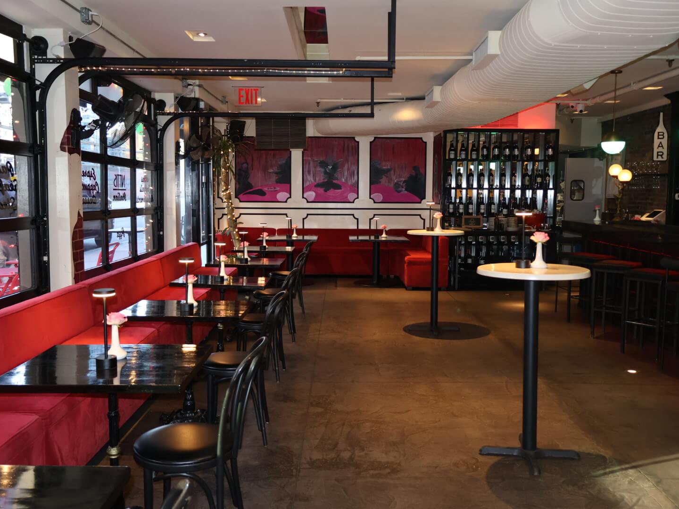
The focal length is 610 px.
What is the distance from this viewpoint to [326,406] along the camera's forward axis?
4.35m

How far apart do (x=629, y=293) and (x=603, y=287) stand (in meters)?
0.39

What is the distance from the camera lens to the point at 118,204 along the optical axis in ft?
21.8

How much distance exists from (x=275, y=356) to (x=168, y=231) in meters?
3.79

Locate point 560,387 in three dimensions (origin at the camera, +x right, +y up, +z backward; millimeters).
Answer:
(1731, -1044, -4773)

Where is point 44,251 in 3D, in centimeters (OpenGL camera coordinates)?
(-234, 2, -485)

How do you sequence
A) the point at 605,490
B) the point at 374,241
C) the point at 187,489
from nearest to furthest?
the point at 187,489 → the point at 605,490 → the point at 374,241

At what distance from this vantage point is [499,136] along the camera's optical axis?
33.1ft

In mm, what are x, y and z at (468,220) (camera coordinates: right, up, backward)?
(2065, 545, -9722)

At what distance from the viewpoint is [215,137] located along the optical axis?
9.09 meters

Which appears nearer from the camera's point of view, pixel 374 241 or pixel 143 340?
pixel 143 340

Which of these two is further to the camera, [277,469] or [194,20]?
[194,20]

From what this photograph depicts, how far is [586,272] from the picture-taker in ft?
11.0

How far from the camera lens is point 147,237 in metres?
7.67

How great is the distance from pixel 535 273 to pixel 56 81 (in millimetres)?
3836

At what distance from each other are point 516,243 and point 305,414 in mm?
7086

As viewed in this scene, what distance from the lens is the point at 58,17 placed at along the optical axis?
4.45m

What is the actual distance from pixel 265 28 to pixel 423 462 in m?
4.09

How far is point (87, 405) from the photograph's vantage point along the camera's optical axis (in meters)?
3.45

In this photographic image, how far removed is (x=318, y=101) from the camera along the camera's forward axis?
9.95 meters

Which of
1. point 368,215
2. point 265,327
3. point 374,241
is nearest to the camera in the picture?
point 265,327

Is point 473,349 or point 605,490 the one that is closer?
point 605,490

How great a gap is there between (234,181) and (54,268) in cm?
686
